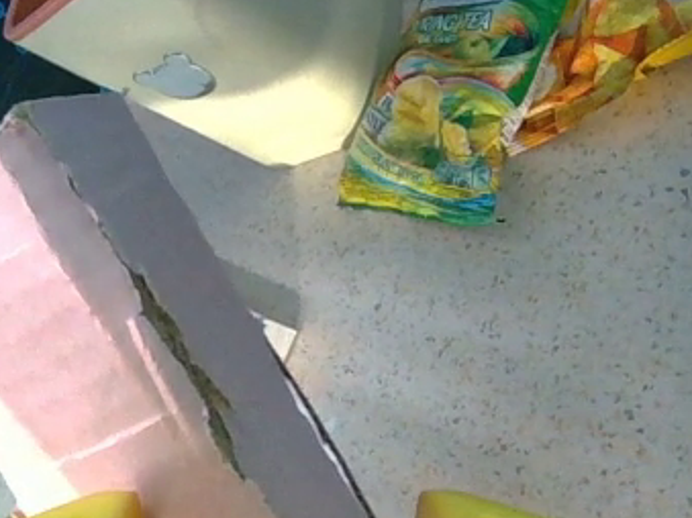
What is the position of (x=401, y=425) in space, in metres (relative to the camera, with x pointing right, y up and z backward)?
(0.027, -0.084, -0.412)

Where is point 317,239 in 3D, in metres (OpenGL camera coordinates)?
(-0.019, 0.012, -0.504)

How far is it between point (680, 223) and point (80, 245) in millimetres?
312

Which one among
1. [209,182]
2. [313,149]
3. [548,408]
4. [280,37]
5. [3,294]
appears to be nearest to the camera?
[3,294]

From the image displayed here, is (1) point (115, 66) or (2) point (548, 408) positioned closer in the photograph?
(2) point (548, 408)

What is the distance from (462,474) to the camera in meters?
0.379

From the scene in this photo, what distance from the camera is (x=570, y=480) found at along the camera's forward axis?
34.2 cm

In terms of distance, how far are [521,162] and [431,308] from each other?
0.088 m

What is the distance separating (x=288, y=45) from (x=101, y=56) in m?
0.105

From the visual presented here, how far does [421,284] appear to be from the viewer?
43.3cm

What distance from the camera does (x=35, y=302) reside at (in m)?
0.086

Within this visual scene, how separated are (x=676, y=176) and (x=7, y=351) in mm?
324

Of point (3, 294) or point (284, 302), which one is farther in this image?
point (284, 302)

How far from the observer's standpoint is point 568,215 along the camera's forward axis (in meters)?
0.386

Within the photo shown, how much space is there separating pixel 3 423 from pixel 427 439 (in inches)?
12.66

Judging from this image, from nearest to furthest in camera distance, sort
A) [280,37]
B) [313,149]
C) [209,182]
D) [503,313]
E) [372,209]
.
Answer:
[503,313]
[280,37]
[372,209]
[313,149]
[209,182]

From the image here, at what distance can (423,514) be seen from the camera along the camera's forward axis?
3.53 inches

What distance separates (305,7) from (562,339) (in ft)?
0.752

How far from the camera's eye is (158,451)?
88mm

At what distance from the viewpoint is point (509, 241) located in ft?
1.327

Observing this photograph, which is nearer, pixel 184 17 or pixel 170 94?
pixel 184 17

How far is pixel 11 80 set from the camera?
792 millimetres

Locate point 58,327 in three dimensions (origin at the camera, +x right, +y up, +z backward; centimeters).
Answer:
(-3.2, -0.8, -8.7)
